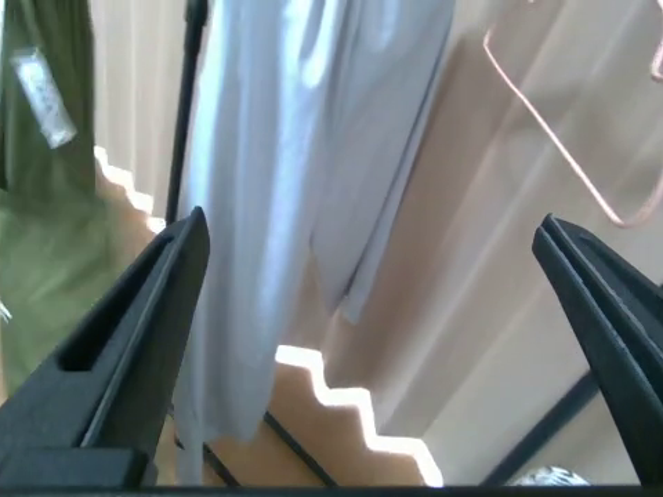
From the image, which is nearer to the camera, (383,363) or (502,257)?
(502,257)

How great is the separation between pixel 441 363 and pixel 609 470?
319 millimetres

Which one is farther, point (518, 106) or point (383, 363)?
point (383, 363)

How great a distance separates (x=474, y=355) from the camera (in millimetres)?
805

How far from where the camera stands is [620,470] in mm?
711

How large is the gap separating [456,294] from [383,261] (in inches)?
5.81

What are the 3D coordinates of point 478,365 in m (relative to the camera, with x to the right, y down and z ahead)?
(0.270, 0.214, 0.807)

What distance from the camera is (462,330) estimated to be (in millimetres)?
798

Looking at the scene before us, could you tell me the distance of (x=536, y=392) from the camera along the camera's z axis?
761mm

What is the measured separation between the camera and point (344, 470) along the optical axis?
88.9cm

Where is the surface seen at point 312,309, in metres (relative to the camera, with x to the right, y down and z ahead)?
(-0.040, 0.140, 1.017)

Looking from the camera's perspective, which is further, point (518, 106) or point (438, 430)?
point (438, 430)

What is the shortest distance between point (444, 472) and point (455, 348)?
0.35 metres

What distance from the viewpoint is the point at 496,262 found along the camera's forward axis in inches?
27.91

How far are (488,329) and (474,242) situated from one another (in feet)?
0.54

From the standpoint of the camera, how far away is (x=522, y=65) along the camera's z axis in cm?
57.7

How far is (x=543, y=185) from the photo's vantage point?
62.0cm

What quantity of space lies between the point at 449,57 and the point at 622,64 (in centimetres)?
21.5

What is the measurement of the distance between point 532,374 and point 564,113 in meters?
0.43

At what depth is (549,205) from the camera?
2.066ft

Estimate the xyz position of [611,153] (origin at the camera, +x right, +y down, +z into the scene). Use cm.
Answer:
(35.9, -12.1, 55.8)
